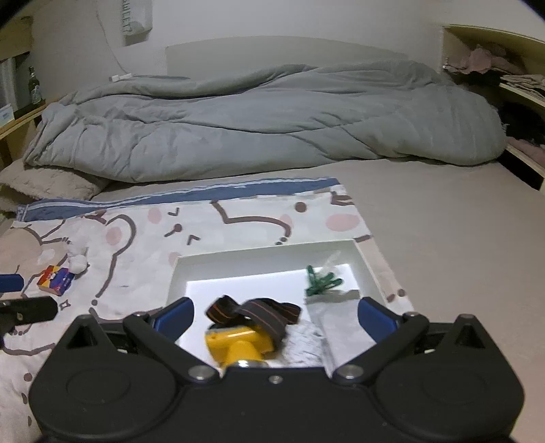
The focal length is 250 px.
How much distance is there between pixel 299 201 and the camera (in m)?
0.525

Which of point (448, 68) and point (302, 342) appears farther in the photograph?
point (448, 68)

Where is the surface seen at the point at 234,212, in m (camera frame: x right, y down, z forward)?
(-0.086, -0.047, 0.494)

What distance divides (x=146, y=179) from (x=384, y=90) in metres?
0.896

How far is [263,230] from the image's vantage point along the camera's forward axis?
475mm

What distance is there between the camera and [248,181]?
633mm

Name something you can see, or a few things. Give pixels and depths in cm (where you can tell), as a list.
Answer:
- bear-print blanket (143, 232): 45.7 cm
- bottle (34, 87)
- rumpled grey duvet (266, 119): 65.8 cm
- dark striped strap (269, 315): 25.8 cm
- small white plush (78, 261): 38.3 cm
- shallow white box (177, 273): 34.8 cm

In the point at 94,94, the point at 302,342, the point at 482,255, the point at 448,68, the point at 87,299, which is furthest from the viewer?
the point at 448,68

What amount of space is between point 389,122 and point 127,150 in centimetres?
78.3

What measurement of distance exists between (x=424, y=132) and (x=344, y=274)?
0.625 metres

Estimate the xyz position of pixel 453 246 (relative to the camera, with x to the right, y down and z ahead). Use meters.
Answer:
(0.360, 0.021, 0.433)

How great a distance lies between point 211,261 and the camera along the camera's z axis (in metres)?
0.370

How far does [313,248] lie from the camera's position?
38.1cm

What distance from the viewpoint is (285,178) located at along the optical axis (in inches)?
25.26

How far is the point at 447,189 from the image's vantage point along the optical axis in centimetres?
60.0

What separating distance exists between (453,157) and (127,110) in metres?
1.119

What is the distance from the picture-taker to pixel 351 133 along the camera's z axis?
2.206ft

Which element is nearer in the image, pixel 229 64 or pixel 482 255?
pixel 482 255
